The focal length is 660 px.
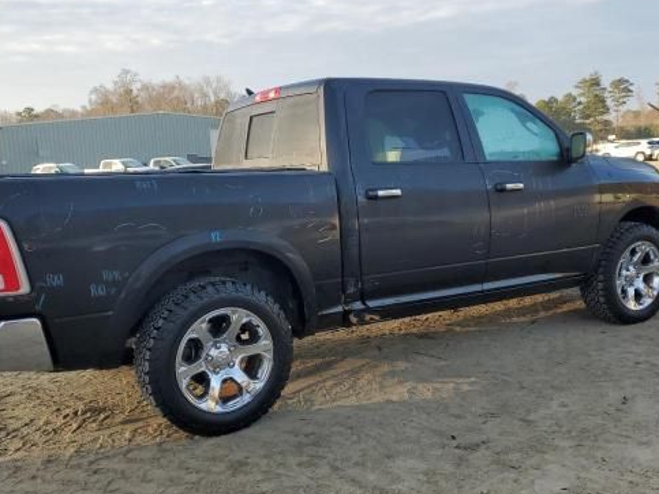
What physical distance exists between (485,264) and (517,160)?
31.8 inches

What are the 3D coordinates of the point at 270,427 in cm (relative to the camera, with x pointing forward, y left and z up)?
(359, 32, -99)

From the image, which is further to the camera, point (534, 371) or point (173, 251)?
point (534, 371)

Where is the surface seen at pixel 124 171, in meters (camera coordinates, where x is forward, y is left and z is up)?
(3.65, 1.14, 0.42)

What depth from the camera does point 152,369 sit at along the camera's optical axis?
10.5 feet

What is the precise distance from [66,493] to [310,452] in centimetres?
114

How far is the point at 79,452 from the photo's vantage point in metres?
3.35

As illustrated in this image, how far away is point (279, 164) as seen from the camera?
4441mm

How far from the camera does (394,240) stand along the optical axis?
4.06 m

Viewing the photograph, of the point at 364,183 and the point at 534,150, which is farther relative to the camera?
the point at 534,150

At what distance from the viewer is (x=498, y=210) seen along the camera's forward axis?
4500mm

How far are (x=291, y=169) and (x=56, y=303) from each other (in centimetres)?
153

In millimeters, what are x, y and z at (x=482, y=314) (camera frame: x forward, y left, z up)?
(5888, -1353, -599)

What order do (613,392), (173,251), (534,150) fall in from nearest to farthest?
(173,251)
(613,392)
(534,150)

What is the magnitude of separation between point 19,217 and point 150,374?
0.96 meters

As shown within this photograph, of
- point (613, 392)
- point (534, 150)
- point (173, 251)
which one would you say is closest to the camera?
point (173, 251)

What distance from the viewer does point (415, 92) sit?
4.43 metres

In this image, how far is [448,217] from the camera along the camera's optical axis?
14.0 ft

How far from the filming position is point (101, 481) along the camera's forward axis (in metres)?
3.03

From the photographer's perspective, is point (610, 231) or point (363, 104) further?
point (610, 231)

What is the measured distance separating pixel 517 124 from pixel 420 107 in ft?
2.85

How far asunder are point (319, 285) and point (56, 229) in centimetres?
150

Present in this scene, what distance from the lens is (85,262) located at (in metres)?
3.12
